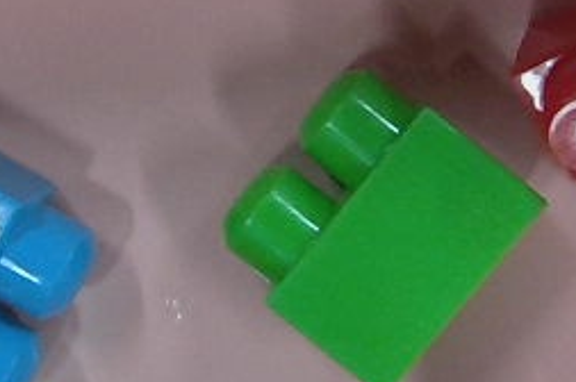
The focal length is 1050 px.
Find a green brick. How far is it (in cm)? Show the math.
Location: (376, 269)
Endpoints: (294, 323), (454, 128)
Size in the image = √((454 - 294)² + (323 - 128)²) = 252 px
Actual size ≈ 6.2 cm
Depth = focal length × actual size / size in the image = 1050 × 6.2 / 252 = 25.8 cm
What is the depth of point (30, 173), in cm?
28.9
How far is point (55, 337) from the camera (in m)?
0.296
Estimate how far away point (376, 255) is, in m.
0.255
